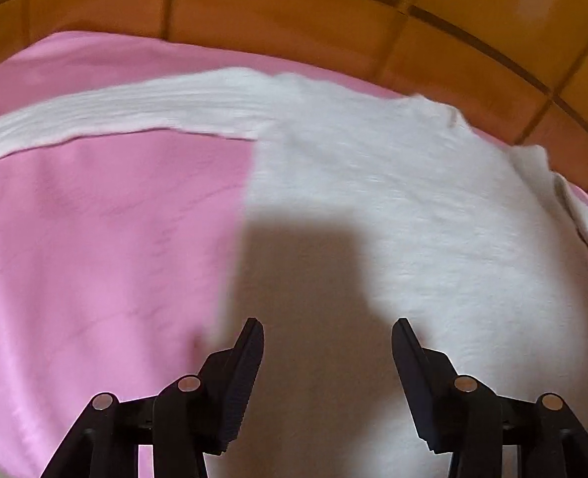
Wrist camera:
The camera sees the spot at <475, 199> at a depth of 11.1in.
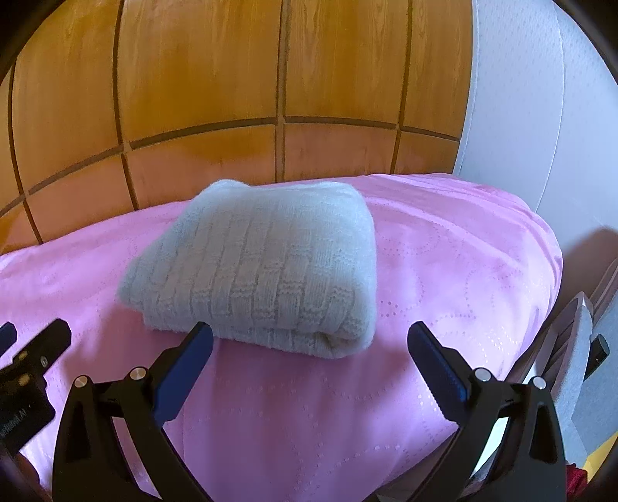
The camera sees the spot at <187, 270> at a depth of 6.1in.
